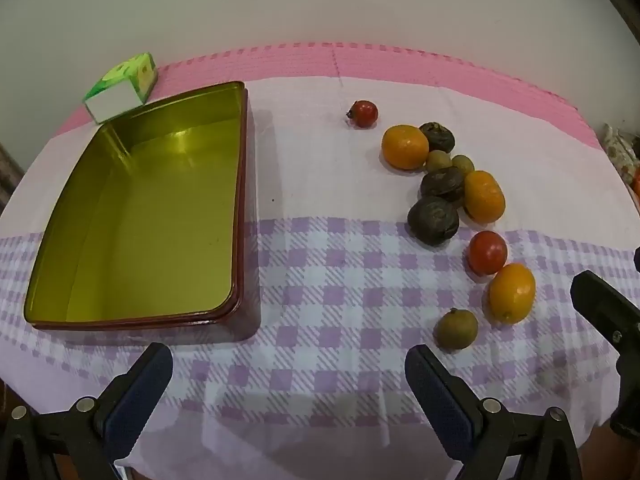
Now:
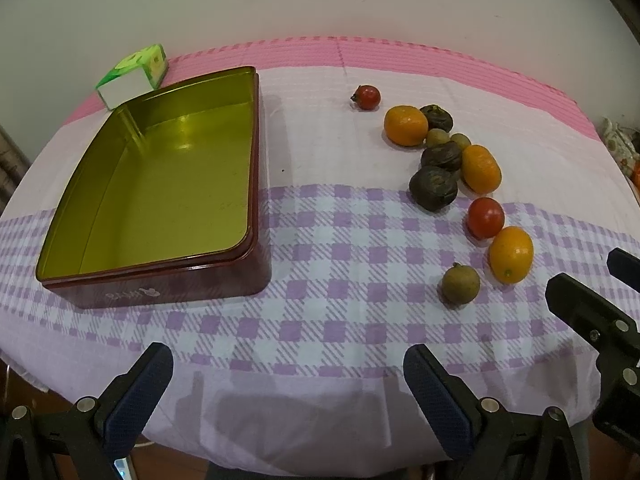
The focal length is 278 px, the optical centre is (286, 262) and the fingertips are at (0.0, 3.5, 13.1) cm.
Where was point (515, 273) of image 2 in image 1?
[515, 315]
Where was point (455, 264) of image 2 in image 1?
[453, 310]
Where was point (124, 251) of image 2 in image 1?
[112, 286]
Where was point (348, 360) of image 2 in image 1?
[339, 409]
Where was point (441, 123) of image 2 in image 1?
[442, 144]
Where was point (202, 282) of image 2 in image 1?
[190, 329]
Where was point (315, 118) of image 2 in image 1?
[308, 138]
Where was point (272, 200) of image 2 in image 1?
[261, 234]
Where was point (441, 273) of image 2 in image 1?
[438, 315]
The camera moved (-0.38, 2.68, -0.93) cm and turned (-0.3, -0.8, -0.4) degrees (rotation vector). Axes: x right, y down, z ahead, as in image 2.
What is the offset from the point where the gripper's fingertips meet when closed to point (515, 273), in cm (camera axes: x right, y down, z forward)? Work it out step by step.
Same point in image 1: (515, 315)
Lens distortion: too large to triangulate
Depth by eye ≈ 14.1 cm
Right of the camera ≈ 15.6 cm
Down from the camera ≈ 0.7 cm
From the fingertips = (right, down, depth) − fingertips = (15.6, 0.7, 14.1) − (0.0, 3.5, 13.1) = (15.6, -2.8, 1.0) cm
If I closed now, would that point be between the fingertips? no
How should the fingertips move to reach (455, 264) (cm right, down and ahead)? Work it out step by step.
Same point in image 1: (453, 310)
Lens distortion: too large to triangulate
Depth by eye ≈ 15.5 cm
Right of the camera ≈ 10.8 cm
Down from the camera ≈ 0.2 cm
From the fingertips = (right, down, depth) − fingertips = (10.8, 0.2, 15.5) − (0.0, 3.5, 13.1) = (10.8, -3.3, 2.4) cm
If I closed now, would that point be between the fingertips? no
